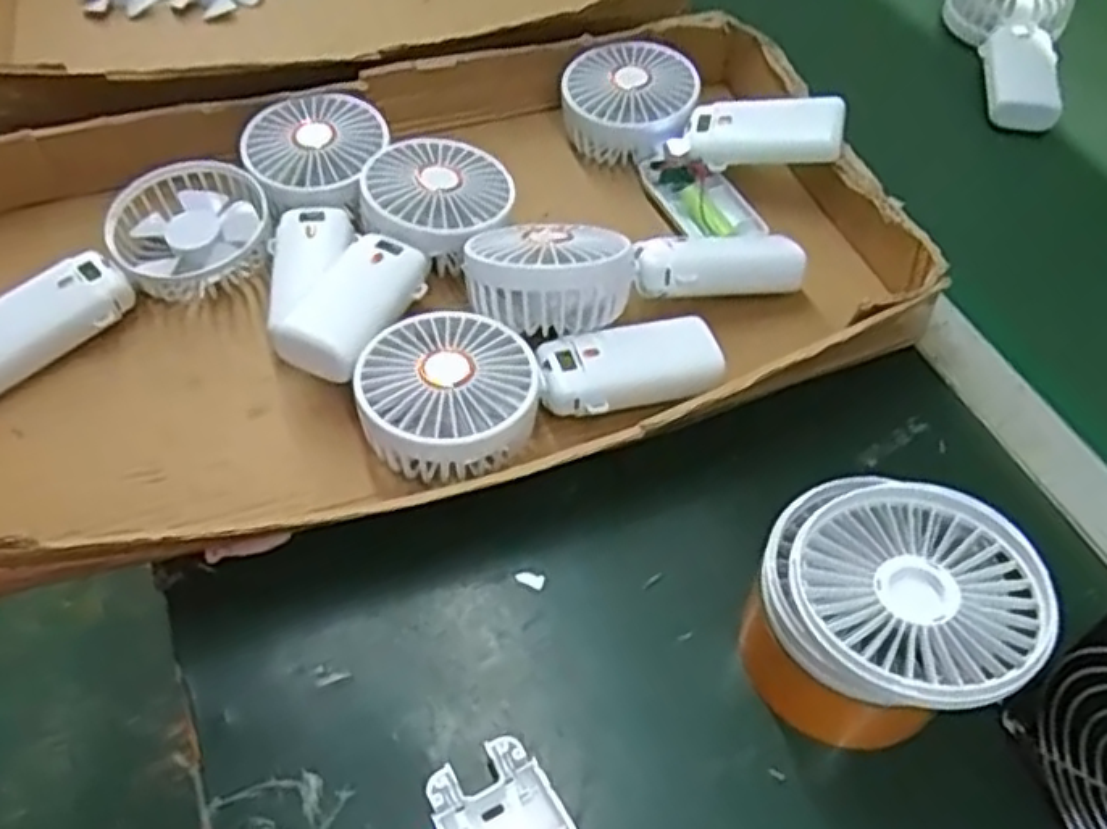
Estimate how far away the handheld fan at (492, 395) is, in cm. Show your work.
Opposite edges: (362, 431), (701, 318)
Physical size ≈ 18.2 cm
Size in the image = √((701 - 362)² + (431 - 318)²) = 357 px
Focal length ≈ 930 px
Depth = focal length × physical size / size in the image = 930 × 18.2 / 357 = 47.4 cm
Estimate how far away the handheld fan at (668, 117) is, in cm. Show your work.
Opposite edges: (560, 99), (845, 114)
Physical size ≈ 18.1 cm
Size in the image = √((845 - 560)² + (114 - 99)²) = 285 px
Depth = focal length × physical size / size in the image = 930 × 18.1 / 285 = 59.1 cm
